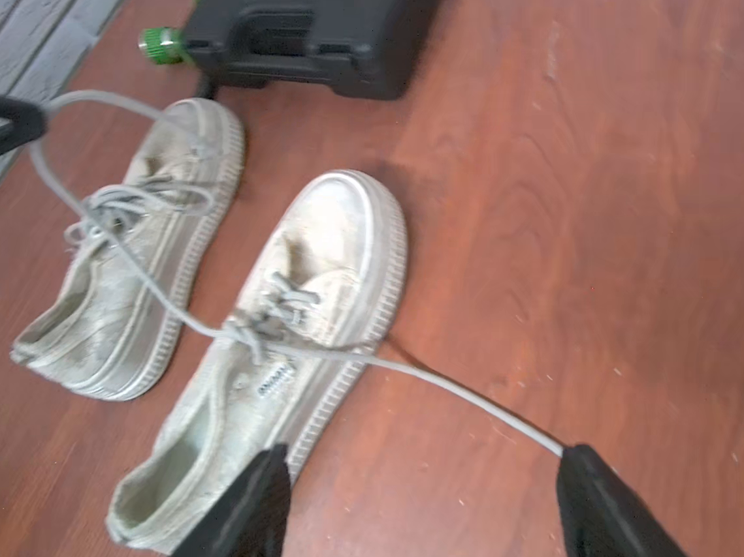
(1) how to center the jaws on the black case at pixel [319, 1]? left or right, up or down, how much
a. left 8.9 cm, up 8.0 cm
b. right 8.9 cm, up 8.0 cm
c. left 8.9 cm, down 8.0 cm
d. right 8.9 cm, down 8.0 cm
Solution: a.
(2) What's the approach-axis offset to the shoe at pixel [319, 295] from the fingertips?
a. 16.7 cm
b. 35.5 cm
c. 75.5 cm
d. 7.8 cm
Solution: a.
(3) In the left-right direction, how far is the shoe at pixel [319, 295] from the fingers?
a. right 6.9 cm
b. left 6.9 cm
Solution: b.
